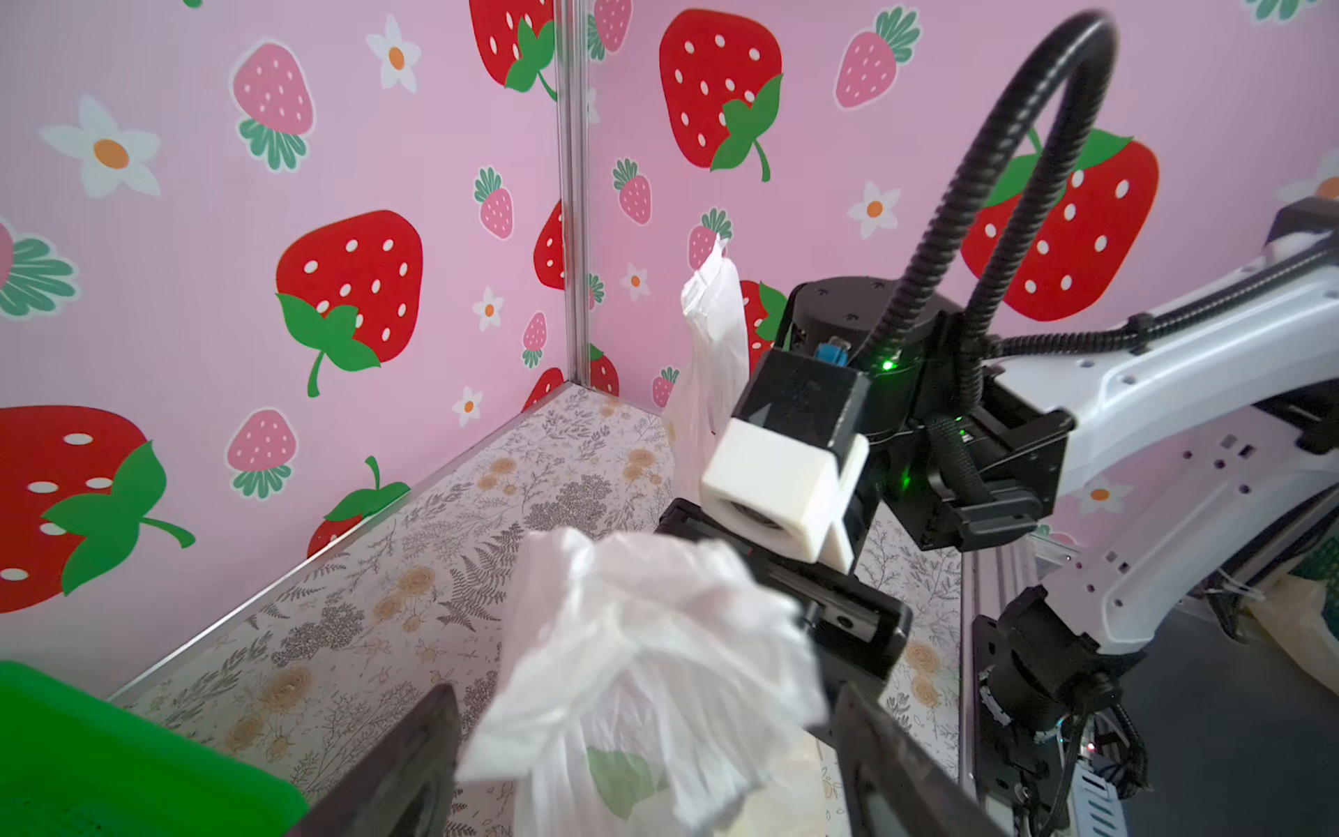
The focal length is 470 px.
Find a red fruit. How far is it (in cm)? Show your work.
Position in the image: (718, 50)
Edges: (662, 86), (779, 101)
Size in the image = √((779 - 662)² + (101 - 86)²) = 118 px
Physical size ≈ 16.8 cm
Depth = focal length · physical size / size in the image = 470 · 16.8 / 118 = 66.9 cm
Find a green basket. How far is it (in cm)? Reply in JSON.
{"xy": [100, 774], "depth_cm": 36.7}
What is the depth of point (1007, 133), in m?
0.111
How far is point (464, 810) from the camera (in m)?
0.395
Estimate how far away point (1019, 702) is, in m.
0.452
